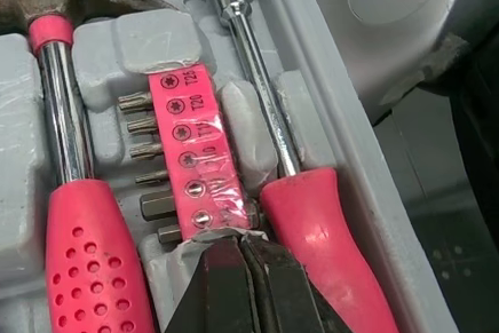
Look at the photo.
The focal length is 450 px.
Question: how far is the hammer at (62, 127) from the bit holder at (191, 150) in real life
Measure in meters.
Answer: I'd say 0.034 meters.

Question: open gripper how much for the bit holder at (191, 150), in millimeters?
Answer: I'd put it at 16 millimeters.

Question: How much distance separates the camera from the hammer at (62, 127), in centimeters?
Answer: About 11.4 centimeters from the camera.

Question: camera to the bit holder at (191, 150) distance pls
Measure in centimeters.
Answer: It's roughly 10.9 centimeters from the lens.

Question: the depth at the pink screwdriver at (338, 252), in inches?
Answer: About 3.8 inches from the camera.

